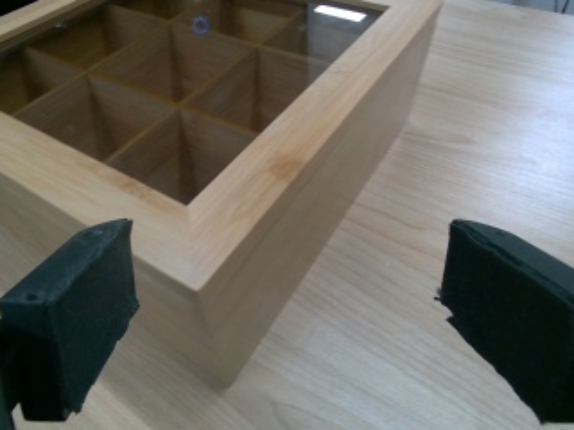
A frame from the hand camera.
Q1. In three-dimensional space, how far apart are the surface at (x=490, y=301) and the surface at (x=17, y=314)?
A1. 0.08 m.

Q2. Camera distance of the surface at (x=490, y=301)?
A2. 0.08 m.

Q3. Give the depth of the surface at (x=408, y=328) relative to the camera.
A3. 0.19 m.

